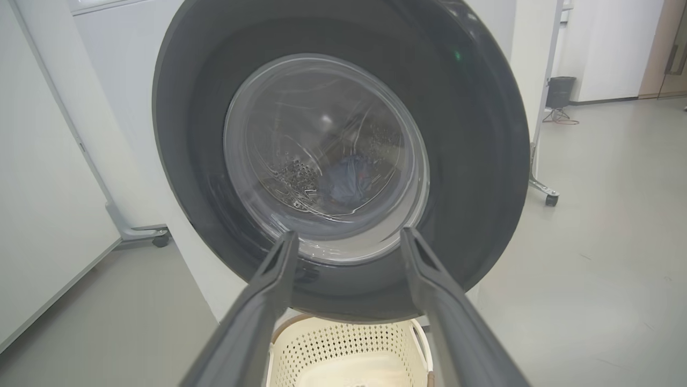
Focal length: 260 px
**Question:** Find the distance between the surface at (211, 144) and the camera.
**Answer:** roughly 42.7 centimeters

**Question:** Can you tell how far the surface at (129, 349) is from the camera?
**Answer:** roughly 69.1 centimeters

**Question:** Compute the depth of the surface at (151, 214) in camera coordinates.
**Answer:** roughly 108.8 centimeters

**Question:** Quick one: depth of the surface at (611, 82)?
**Answer:** roughly 252.7 centimeters

